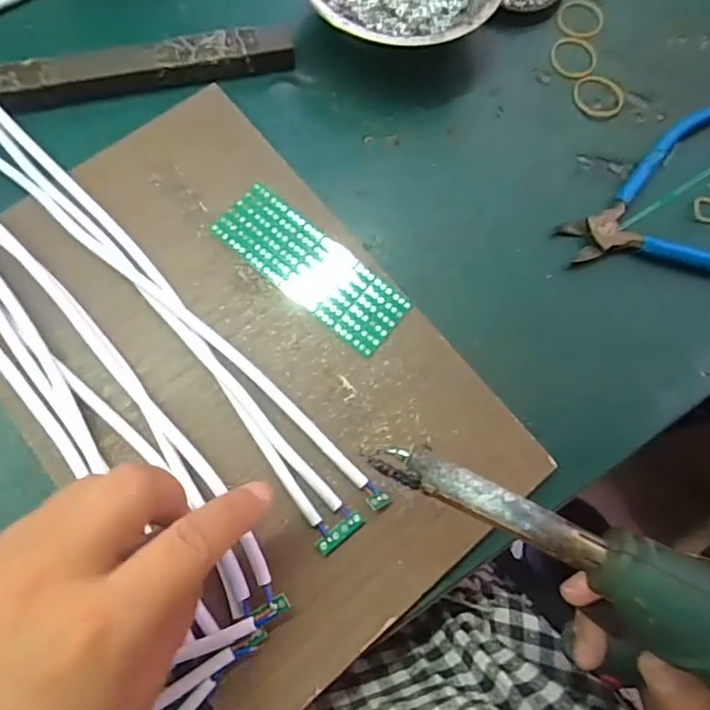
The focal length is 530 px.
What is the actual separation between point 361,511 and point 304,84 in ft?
0.854

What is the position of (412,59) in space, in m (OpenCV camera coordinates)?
(0.036, -0.187, 0.335)

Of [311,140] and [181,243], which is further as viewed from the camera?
[311,140]

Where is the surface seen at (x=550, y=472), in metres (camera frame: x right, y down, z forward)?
(0.102, 0.061, 0.276)

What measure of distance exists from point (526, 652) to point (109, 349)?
302 mm

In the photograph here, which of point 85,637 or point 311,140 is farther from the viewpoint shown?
point 311,140

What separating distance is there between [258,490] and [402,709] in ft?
0.485

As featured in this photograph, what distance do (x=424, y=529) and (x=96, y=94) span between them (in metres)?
0.315

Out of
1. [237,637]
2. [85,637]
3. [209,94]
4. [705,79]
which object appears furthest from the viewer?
[705,79]

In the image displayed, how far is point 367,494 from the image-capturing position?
0.874 feet

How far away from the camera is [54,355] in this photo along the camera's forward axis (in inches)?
10.60

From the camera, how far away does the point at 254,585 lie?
0.798 feet

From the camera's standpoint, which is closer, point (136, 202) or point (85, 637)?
point (85, 637)

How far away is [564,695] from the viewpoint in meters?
0.257

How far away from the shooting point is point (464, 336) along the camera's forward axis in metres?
0.300

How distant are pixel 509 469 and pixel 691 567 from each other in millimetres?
92

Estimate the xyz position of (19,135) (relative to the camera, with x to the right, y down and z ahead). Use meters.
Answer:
(-0.181, -0.119, 0.287)

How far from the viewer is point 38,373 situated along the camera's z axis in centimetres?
26.4

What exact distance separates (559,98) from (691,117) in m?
0.082

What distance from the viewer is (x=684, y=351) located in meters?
0.307

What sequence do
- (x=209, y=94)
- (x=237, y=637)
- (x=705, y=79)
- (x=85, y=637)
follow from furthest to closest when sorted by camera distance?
(x=705, y=79) > (x=209, y=94) > (x=237, y=637) > (x=85, y=637)

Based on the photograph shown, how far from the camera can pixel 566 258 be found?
0.316 metres

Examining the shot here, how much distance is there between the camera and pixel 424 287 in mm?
307
